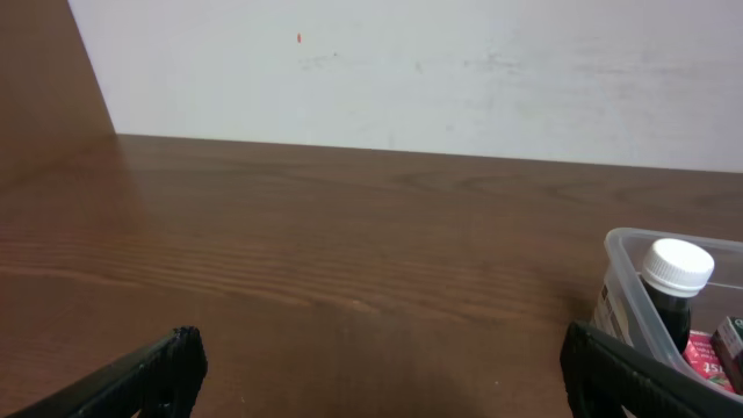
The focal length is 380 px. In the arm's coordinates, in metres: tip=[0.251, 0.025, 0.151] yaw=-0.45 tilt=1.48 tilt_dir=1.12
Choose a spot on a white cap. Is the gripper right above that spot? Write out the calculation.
White cap: at (677, 265)
Spot straight below the gripper: below the image
Offset right in the image ≈ 0.176 m
Offset up in the image ≈ 0.105 m
Image right, in the arm's axes = (cos(yaw), sin(yaw)) = (cos(-0.45), sin(-0.45)) = (0.900, -0.435)
Image up, in the arm's axes = (-sin(yaw), cos(yaw)) = (0.435, 0.900)
Move = offset right × image right + offset up × image up = 0.176 × (0.900, -0.435) + 0.105 × (0.435, 0.900) = (0.204, 0.018) m
Goal = tip + move = (0.251, 0.025) + (0.204, 0.018) = (0.455, 0.043) m
Distance to move = √(0.204² + 0.018²) = 0.205 m
Lined up (within 0.02 m)? 0.205 ≥ 0.02, so no
